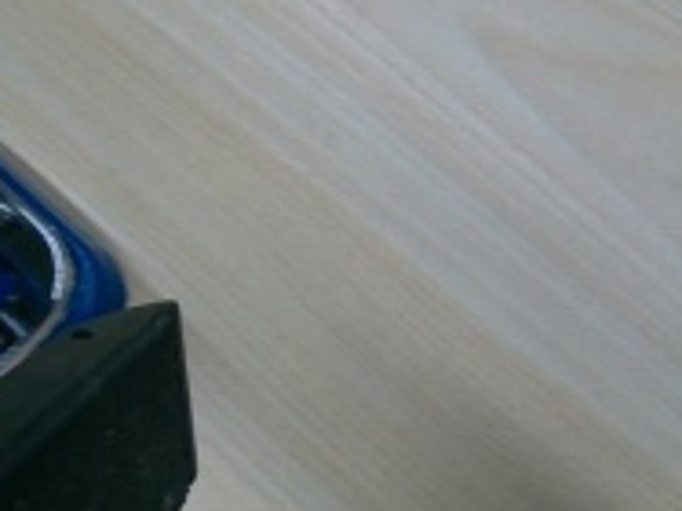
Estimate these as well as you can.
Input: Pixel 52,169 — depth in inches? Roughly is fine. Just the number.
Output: 7
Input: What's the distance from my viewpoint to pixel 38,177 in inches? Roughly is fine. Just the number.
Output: 7
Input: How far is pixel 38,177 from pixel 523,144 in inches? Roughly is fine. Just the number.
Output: 4
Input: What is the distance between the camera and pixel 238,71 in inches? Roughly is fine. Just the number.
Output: 7
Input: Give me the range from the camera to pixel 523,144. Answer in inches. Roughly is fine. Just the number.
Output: 7
